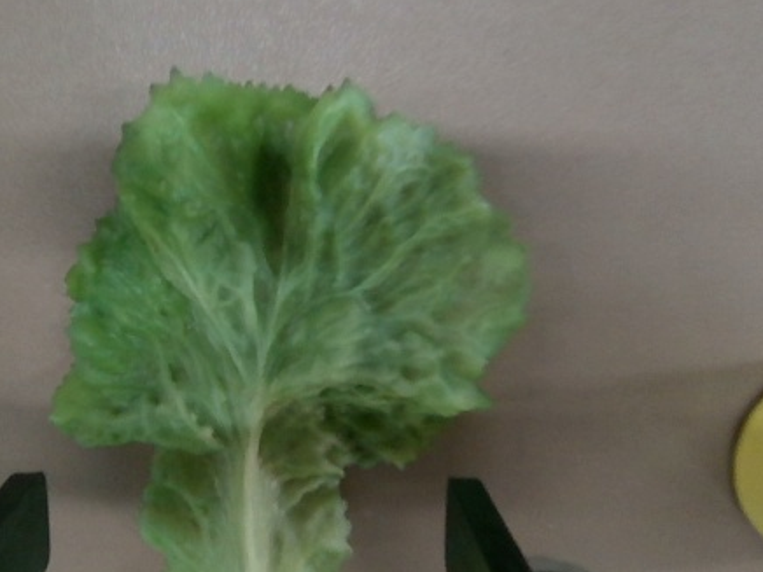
L/R offset from the jaws to the lettuce at (300, 287) = Right by 1.1 cm.
the lettuce at (300, 287) offset from the jaw tips along pointing direction = 1.6 cm.
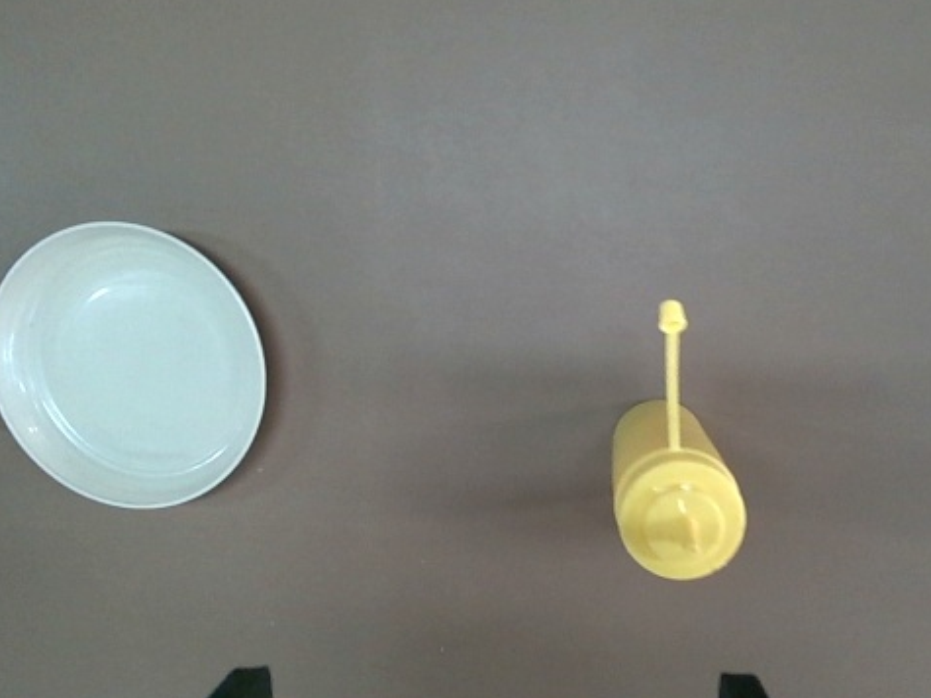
L/R offset from the jaws to the yellow squeeze bottle at (679, 508) = Right by 7.4 cm.
the yellow squeeze bottle at (679, 508) offset from the jaw tips along pointing direction = 20.0 cm.
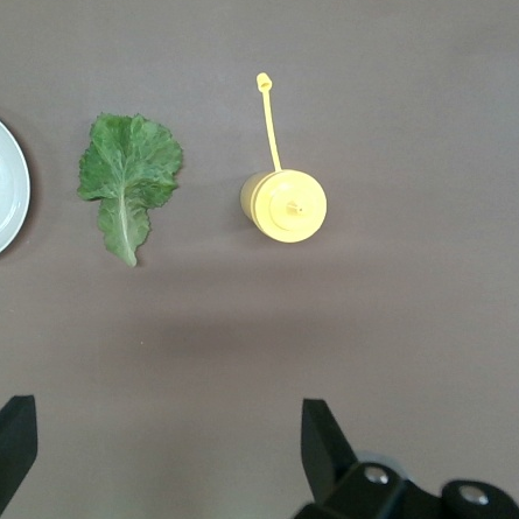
L/R offset from the jaws to the lettuce leaf at (132, 161) = Left by 6.9 cm.
the lettuce leaf at (132, 161) offset from the jaw tips along pointing direction = 38.0 cm.
